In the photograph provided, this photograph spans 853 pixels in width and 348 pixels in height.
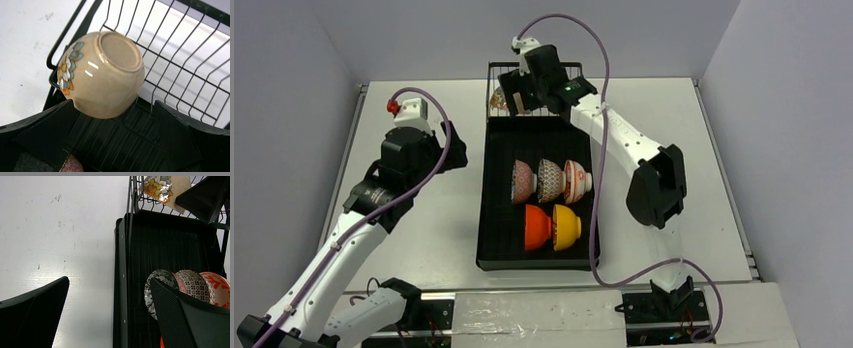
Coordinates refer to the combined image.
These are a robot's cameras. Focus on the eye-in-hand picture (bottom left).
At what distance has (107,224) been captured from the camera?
17.21 inches

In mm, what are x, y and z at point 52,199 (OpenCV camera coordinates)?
(-183, -189, 415)

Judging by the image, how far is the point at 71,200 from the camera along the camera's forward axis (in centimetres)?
42.8

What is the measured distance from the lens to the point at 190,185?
27.6 cm

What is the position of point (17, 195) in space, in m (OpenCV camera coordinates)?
(-0.273, -0.191, 0.391)

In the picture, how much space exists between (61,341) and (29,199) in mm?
393

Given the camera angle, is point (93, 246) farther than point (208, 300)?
Yes

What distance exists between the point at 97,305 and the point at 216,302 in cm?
31.0

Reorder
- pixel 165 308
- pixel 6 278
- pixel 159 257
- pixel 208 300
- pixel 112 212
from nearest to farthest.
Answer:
1. pixel 165 308
2. pixel 208 300
3. pixel 6 278
4. pixel 159 257
5. pixel 112 212

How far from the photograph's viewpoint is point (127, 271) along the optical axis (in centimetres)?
30.0

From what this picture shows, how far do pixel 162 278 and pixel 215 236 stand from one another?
0.210 m

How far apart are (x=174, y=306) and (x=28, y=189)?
0.489 meters

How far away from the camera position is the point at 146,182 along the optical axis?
0.276 metres

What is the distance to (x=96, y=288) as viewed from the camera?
0.382m

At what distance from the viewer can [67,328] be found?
1.121 ft

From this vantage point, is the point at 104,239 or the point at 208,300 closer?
the point at 208,300

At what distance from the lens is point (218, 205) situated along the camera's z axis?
185 mm
